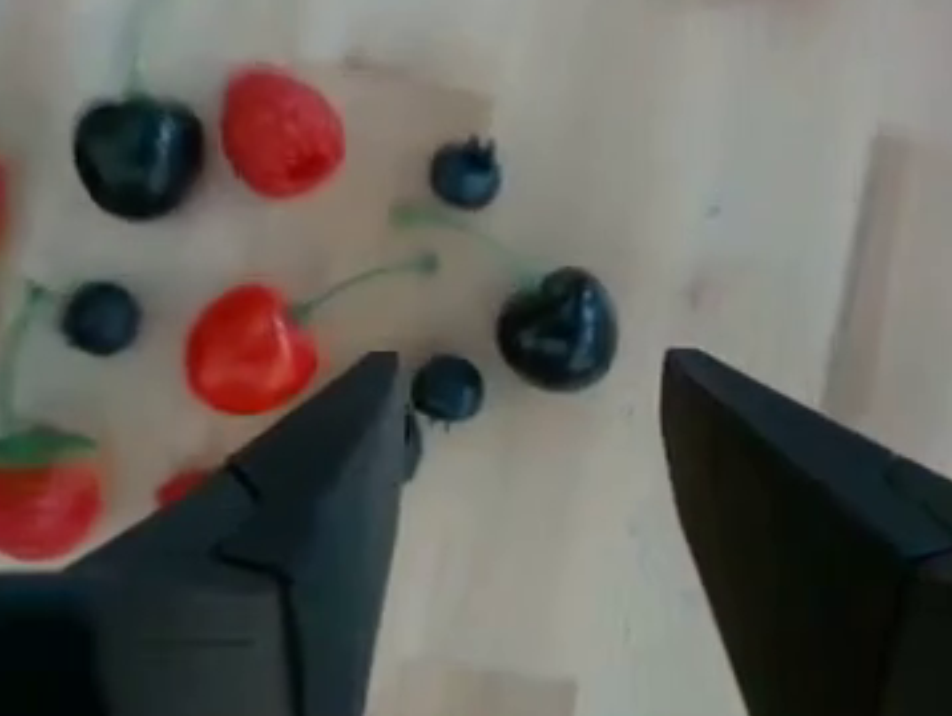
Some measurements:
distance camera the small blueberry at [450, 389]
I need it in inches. 7.1 in
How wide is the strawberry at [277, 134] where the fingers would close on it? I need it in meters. 0.023 m
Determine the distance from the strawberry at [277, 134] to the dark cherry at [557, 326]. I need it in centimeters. 6.7 cm
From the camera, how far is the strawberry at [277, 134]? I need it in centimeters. 16.6 cm
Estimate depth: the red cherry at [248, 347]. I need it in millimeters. 164 mm
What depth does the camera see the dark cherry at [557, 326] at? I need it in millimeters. 179 mm
